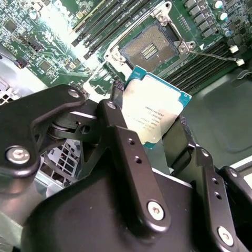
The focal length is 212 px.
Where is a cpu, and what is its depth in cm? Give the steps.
Pixel: (158, 107)
Edges: (125, 89), (172, 124)
Size in pixels = √((172 - 125)² + (124 - 89)²) = 59 px
Real size ≈ 4.2 cm
Distance = focal length · real size / size in pixels = 212 · 4.2 / 59 = 15.1 cm
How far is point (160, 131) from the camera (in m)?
0.15
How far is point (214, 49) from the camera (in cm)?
26.3
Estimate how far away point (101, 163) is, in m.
0.09
